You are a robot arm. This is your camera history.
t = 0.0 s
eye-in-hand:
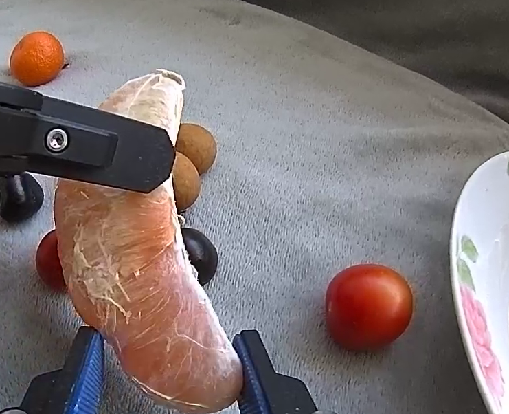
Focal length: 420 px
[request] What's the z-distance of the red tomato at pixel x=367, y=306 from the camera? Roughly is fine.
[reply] 5 inches.
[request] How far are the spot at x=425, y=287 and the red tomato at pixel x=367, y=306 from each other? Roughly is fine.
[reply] 2 inches.
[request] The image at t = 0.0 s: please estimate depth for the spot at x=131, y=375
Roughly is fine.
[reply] 4 inches.
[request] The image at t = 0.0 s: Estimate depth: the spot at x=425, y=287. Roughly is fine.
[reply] 7 inches.
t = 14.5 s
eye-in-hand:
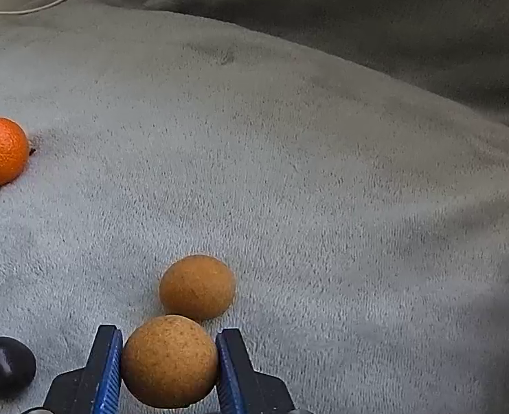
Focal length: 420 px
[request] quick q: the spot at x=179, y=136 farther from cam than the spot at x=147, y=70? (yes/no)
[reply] No.
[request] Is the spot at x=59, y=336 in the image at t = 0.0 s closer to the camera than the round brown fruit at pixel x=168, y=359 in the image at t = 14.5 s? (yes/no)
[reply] No.
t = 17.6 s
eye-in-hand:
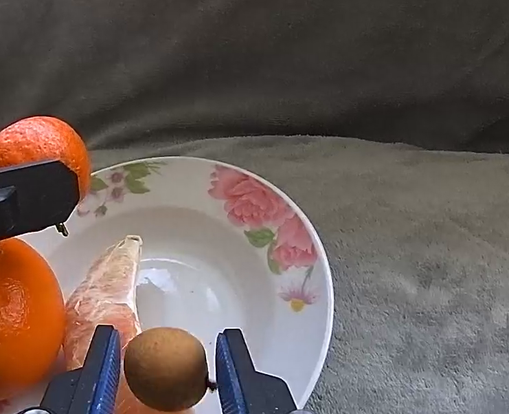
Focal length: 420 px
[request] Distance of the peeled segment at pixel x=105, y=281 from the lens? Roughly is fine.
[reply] 7 inches.
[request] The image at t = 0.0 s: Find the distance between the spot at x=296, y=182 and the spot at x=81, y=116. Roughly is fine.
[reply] 5 inches.
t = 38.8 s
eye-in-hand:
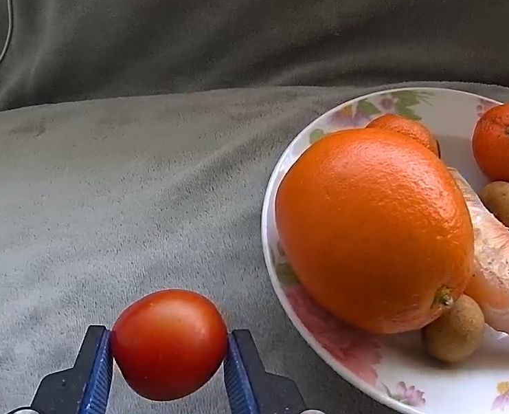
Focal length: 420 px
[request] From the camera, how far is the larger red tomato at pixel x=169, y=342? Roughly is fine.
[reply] 4 inches.
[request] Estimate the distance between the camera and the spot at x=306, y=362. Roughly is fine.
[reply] 6 inches.
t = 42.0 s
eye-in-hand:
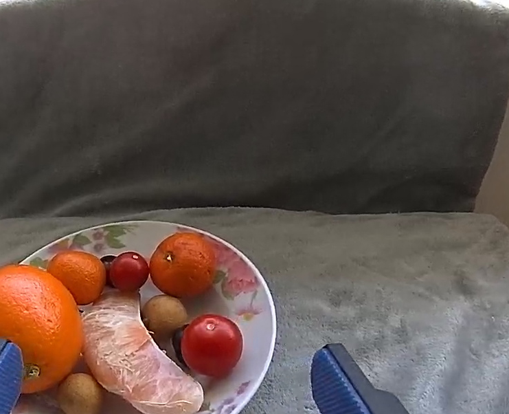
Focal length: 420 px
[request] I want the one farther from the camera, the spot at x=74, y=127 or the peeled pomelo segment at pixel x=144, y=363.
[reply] The spot at x=74, y=127.
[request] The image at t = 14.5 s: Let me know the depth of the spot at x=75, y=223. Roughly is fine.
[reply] 7 inches.
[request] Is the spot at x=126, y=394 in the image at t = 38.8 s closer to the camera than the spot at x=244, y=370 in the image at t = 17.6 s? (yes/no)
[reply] No.
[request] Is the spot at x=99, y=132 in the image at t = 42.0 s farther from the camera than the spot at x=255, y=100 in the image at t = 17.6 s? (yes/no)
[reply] Yes.
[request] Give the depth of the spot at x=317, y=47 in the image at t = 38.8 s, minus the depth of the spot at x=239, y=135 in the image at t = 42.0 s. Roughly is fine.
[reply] -2 inches.
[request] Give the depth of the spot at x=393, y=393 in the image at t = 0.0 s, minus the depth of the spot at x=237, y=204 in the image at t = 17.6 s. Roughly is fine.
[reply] -3 inches.
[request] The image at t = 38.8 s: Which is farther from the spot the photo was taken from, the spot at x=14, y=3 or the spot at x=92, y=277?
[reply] The spot at x=14, y=3.
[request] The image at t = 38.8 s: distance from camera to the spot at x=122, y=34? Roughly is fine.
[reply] 12 inches.
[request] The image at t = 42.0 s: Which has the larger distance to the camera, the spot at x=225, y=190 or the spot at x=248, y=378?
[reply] The spot at x=225, y=190.
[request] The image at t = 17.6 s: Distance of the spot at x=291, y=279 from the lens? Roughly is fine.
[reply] 7 inches.
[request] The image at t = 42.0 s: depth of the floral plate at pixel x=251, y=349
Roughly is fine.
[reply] 8 inches.
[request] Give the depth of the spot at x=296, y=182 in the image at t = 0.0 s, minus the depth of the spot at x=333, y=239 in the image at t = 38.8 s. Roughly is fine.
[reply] 3 inches.
